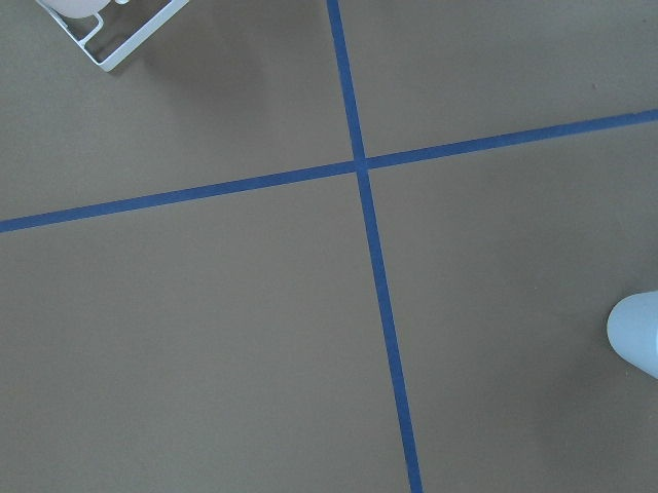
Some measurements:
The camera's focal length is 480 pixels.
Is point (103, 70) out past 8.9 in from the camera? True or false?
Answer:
true
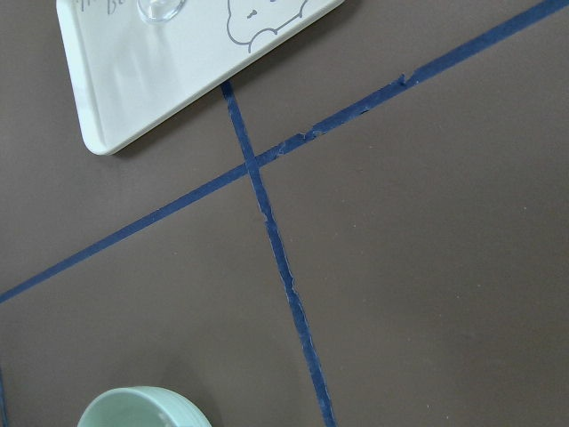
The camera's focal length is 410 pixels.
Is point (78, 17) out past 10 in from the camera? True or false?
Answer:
true
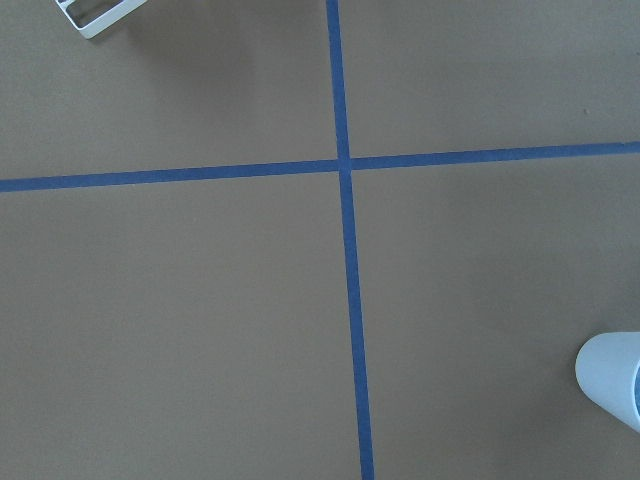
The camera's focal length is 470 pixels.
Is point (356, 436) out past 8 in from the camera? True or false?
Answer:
true
